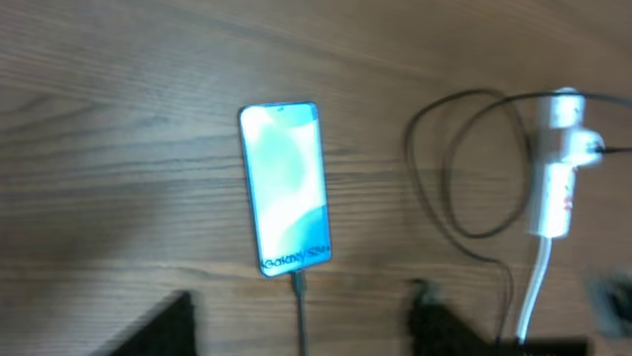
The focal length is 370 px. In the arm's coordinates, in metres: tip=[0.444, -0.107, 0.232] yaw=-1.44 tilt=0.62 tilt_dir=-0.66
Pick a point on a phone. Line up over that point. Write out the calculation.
Phone: pixel (280, 125)
Going straight down, the gripper lands at: (162, 208)
Error right in the image ~ 0.101 m
Error up in the image ~ 0.072 m
Image right, in the arm's axes = (cos(yaw), sin(yaw)) = (cos(-1.44), sin(-1.44)) = (0.130, -0.991)
Image up, in the arm's axes = (-sin(yaw), cos(yaw)) = (0.991, 0.130)
Move = error right * image right + error up * image up = 0.101 * (0.130, -0.991) + 0.072 * (0.991, 0.130) = (0.084, -0.091) m
Target = tip + move = (0.444, -0.107) + (0.084, -0.091) = (0.528, -0.198) m
Distance to move = sqrt(0.084**2 + (-0.091)**2) = 0.124 m
Lined up already (within 0.02 m)? 0.124 >= 0.02, so no
